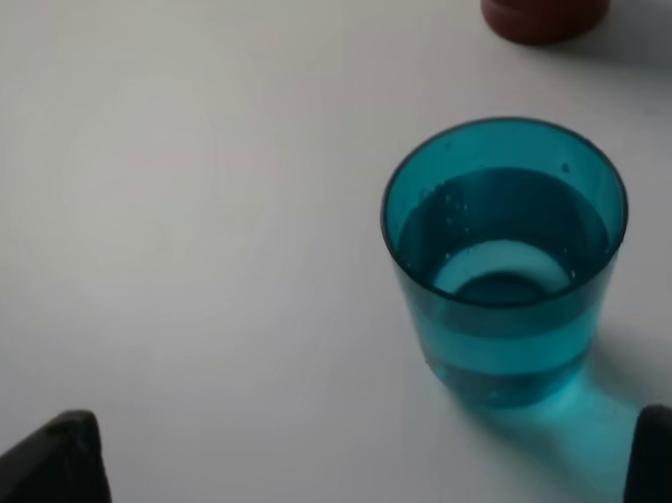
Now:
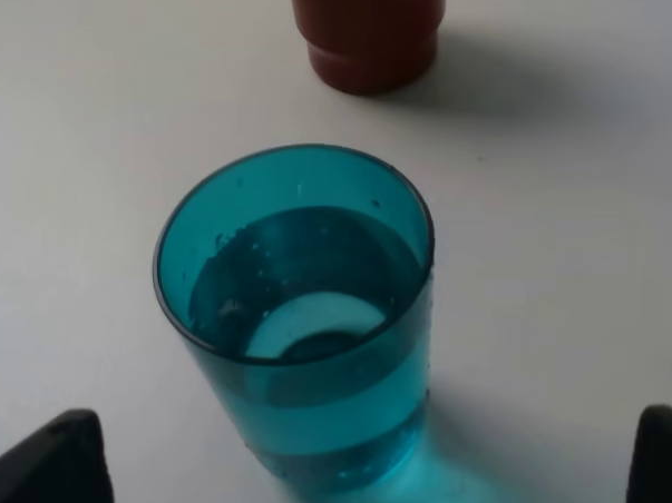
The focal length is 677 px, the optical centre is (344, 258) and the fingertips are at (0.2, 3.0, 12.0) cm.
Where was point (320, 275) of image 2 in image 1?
[504, 225]
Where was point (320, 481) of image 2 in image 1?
[486, 396]
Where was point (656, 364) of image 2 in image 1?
out of view
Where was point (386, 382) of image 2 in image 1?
[561, 329]
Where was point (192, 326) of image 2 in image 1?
[401, 261]
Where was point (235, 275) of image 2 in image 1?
[430, 221]
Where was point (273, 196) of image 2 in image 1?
[472, 158]
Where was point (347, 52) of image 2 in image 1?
[519, 7]
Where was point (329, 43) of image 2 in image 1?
out of view
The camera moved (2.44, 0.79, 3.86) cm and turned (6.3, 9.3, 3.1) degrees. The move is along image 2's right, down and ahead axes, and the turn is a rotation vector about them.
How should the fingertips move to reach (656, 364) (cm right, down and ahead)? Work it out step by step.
Same point in image 1: out of view, so can't triangulate
Depth by eye: about 24.8 cm
Right of the camera: about 11.3 cm
Down from the camera: about 3.8 cm
Offset = (right, down, depth) - fingertips = (11.3, 3.8, 24.8) - (0.2, 3.0, 12.0) = (11.1, 0.8, 12.8) cm
Between the fingers? no
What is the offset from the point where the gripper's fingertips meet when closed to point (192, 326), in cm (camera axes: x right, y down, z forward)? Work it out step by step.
Same point in image 1: (401, 261)
Lens distortion: small
With the camera's turn undone = (401, 261) rotated by (-6.3, -9.3, -3.1) degrees = (293, 336)
Shift in x = 293 - 192 = 101 px
Pixels from centre = 293 - 344 = -51 px
Depth = (focal length * move right - pixels from centre * move ahead) / shift = (677 * 2.44 - (-51) * 3.86) / 101 = (1651.88 - (-196.86)) / 101 = 1848.74 / 101 = 18.3 cm
Right of the camera = (x - centre x) * depth / focal length = (192 - 344) * 18.3 / 677 = -4.1 cm
Down from the camera = (y - centre y) * depth / focal length = (326 - 258) * 18.3 / 677 = 1.8 cm
Offset = (right, down, depth) - fingertips = (-4.1, 1.8, 18.3) - (0.2, 3.0, 12.0) = (-4.3, -1.2, 6.3) cm
Between the fingers? no
